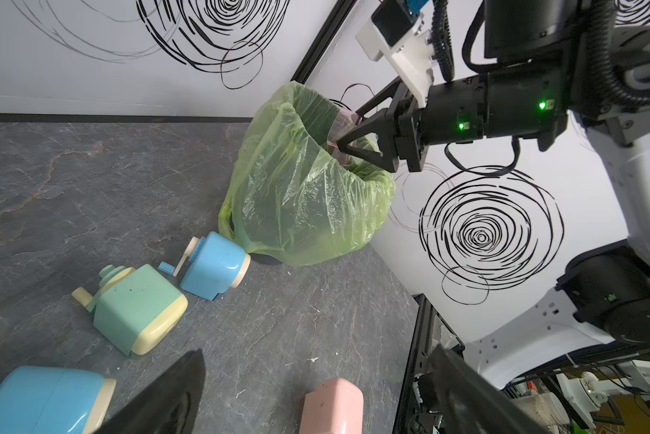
**Question:** How big is the gap between the gripper tips and the green-and-yellow sharpener? Tell me briefly.
**Answer:** Distance from the fingertips to the green-and-yellow sharpener: 0.226m.

**Question:** Say how far the tool tip is from the green bag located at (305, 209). Use a full sentence.
**Answer:** The distance from the fingertips to the green bag is 0.210m.

